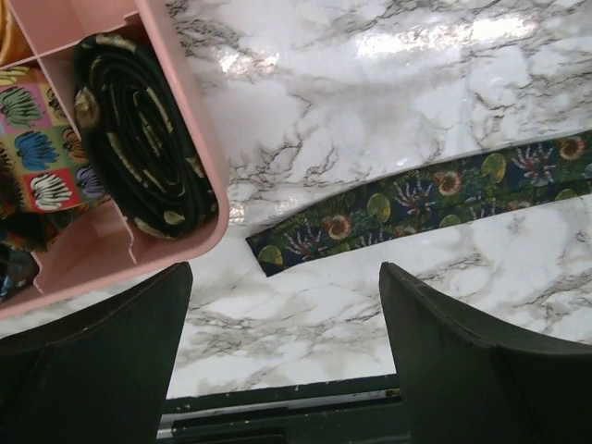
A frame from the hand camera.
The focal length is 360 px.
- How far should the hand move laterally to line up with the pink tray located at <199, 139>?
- Left 4.2 cm
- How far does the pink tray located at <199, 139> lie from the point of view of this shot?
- 17.5 cm
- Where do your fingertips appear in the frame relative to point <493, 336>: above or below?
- Above
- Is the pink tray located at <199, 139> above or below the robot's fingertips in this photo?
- Above
